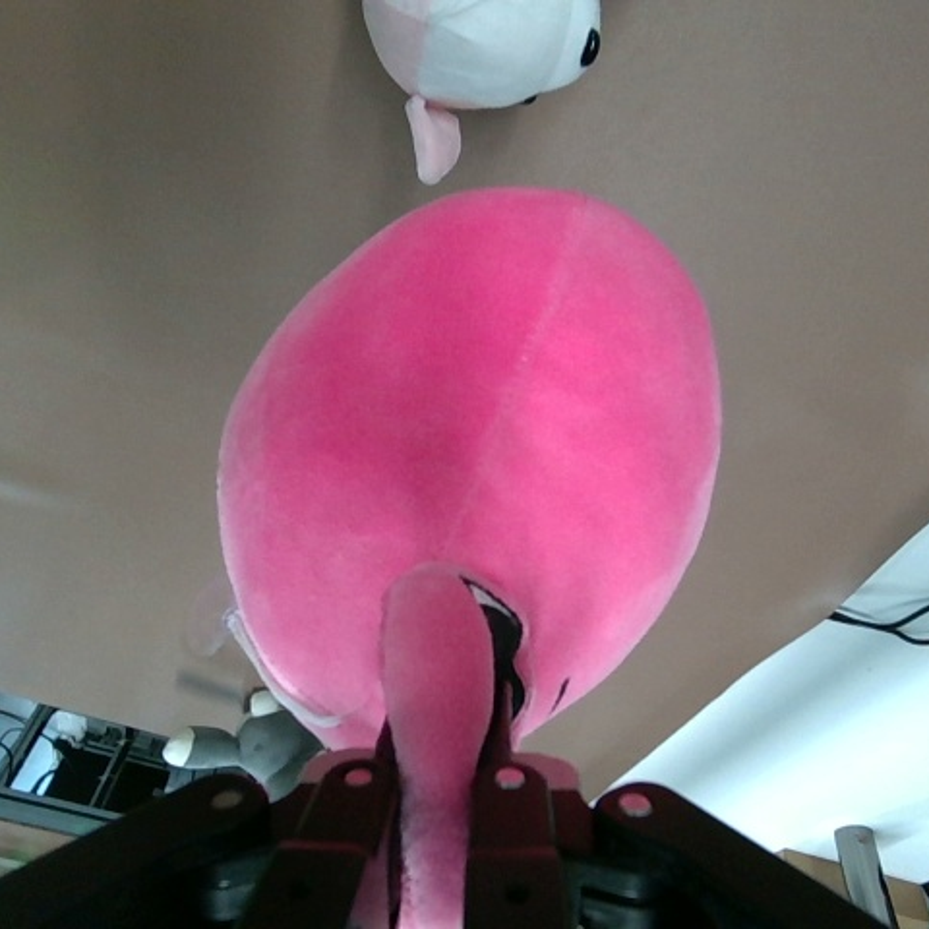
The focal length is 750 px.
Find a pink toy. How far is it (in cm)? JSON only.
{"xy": [479, 420], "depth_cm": 16.7}
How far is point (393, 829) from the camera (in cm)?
11.6
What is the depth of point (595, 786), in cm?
117.7
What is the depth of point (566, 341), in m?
0.18
